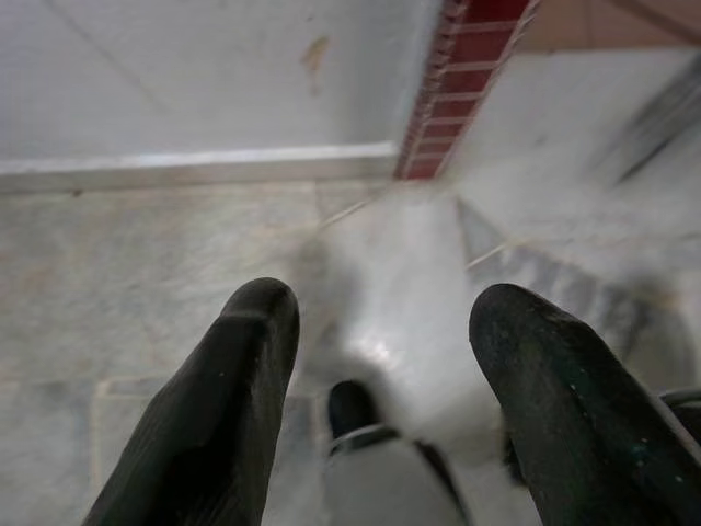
Question: If I'm looking through this camera, how far away is pixel (160,76)?
(A) 20.3 cm (B) 61.0 cm (C) 42.3 cm (D) 29.3 cm
Answer: C

Question: What depth would a depth sensor at the camera report for pixel (620,189)?
(A) 73.7 cm (B) 35.3 cm
Answer: A

Question: Judging by depth only, is pixel (206,357) nearer to the viewer than pixel (83,29)?
(A) No (B) Yes
Answer: B

Question: Give the depth of pixel (411,423) relative to the camera.
(A) 65.7 cm (B) 112.8 cm
Answer: A

Question: What is the distance between the camera and pixel (336,54)?
(A) 155.8 cm (B) 40.0 cm (C) 79.0 cm (D) 307.2 cm
Answer: B

Question: How far does pixel (393,350) lie from the point of view of this shot?
(A) 320.8 cm (B) 67.3 cm (C) 146.9 cm
Answer: B

